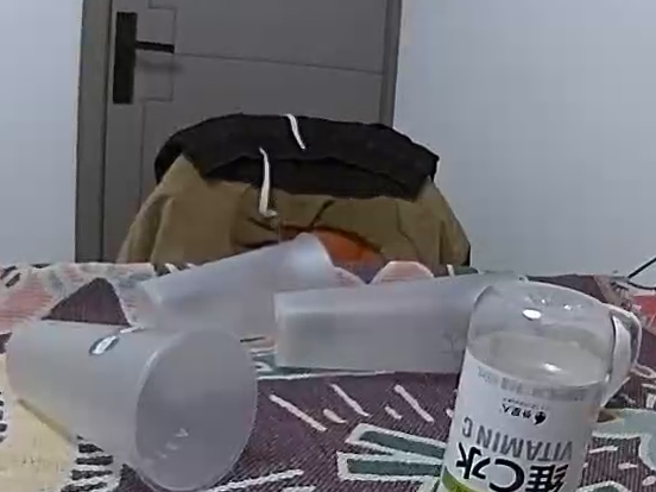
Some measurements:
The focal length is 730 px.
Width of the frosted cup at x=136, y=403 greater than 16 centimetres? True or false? false
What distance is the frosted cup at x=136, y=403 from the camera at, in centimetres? approx. 33.1 centimetres
